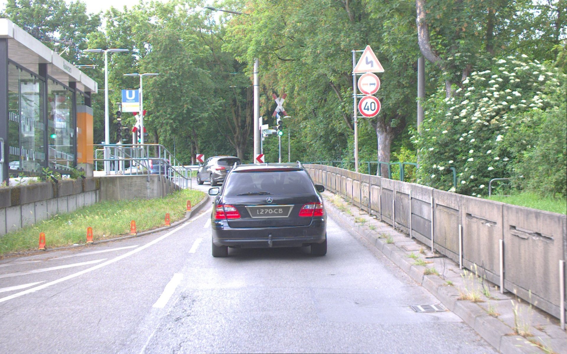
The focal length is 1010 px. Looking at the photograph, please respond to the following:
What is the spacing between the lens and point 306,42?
49884 mm

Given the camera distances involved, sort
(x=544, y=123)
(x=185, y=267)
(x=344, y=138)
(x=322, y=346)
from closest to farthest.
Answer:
(x=322, y=346) → (x=185, y=267) → (x=544, y=123) → (x=344, y=138)

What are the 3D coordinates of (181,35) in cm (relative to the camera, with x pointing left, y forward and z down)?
(671, 6758, -914)

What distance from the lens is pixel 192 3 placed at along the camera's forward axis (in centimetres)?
7520

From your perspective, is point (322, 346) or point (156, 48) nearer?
point (322, 346)

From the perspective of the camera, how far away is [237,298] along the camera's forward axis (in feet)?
36.6

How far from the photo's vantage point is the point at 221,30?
7724 centimetres

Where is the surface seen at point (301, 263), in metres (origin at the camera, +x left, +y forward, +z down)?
(-0.30, 14.87, 1.31)

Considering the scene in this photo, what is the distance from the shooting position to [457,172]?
2812 cm

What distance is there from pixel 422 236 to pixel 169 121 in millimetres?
52625

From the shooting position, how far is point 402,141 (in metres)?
48.6

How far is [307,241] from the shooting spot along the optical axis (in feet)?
47.1

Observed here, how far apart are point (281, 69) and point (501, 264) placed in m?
52.2

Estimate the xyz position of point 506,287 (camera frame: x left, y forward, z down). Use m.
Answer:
(-2.31, 10.41, 1.17)

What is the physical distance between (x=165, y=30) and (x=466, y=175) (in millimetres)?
43259

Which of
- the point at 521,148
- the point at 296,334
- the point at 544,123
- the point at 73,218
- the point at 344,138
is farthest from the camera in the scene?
the point at 344,138

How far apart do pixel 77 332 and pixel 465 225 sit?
5.54m

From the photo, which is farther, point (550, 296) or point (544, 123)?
point (544, 123)

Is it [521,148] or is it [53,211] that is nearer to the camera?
[53,211]

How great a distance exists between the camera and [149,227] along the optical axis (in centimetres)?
2107

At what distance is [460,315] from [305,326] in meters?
1.61

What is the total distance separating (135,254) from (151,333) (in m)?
7.56

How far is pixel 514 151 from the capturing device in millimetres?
26031
